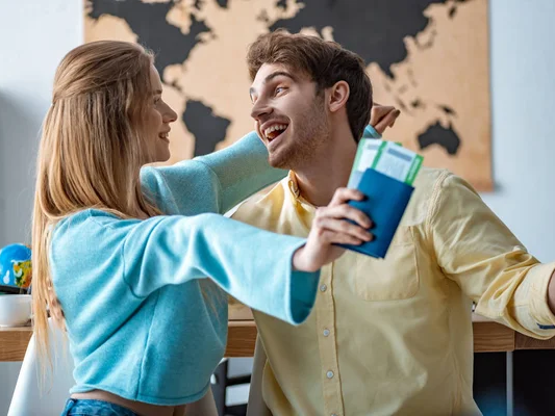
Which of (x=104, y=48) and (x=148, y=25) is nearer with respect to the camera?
(x=104, y=48)

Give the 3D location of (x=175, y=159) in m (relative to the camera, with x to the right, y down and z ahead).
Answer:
(-0.48, -0.23, 3.36)

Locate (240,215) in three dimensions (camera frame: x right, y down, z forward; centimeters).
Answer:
(-8, 2, 161)

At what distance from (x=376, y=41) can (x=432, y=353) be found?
7.29 ft

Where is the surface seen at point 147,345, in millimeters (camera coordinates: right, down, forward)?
(-208, 220, 1140)

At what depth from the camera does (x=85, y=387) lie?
1.17m

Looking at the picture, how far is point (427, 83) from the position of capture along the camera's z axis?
3355mm

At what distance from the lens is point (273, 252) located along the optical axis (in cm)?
84

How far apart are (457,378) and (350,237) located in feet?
2.55

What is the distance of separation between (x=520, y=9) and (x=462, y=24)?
10.9 inches

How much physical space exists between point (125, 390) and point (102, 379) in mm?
54

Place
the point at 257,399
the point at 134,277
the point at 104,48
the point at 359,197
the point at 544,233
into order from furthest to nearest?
the point at 544,233
the point at 257,399
the point at 104,48
the point at 134,277
the point at 359,197

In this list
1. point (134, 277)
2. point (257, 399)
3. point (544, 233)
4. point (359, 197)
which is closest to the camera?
point (359, 197)

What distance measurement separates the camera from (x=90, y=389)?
46.3 inches

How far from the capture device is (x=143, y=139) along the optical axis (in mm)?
1262

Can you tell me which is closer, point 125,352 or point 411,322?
point 125,352

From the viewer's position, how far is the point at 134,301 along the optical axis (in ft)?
3.61

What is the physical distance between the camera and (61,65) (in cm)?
128

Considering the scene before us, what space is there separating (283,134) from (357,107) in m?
0.22

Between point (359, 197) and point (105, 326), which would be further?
point (105, 326)

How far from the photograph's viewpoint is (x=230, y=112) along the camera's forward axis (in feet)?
11.1

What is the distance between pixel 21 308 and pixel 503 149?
7.80 feet

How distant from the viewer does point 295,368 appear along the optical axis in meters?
1.46
